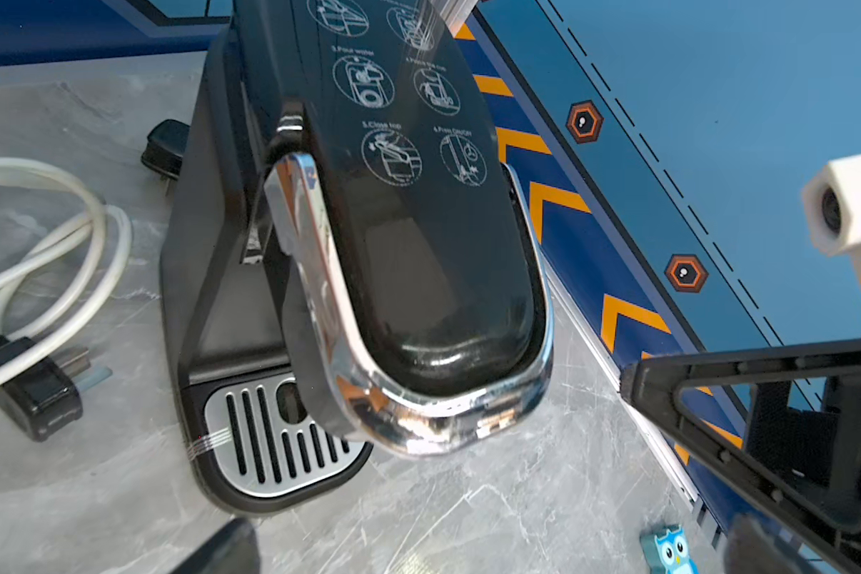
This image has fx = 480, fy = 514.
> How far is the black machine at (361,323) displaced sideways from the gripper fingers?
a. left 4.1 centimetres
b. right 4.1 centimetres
a
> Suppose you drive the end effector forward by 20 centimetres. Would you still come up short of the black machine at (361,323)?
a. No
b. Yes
a
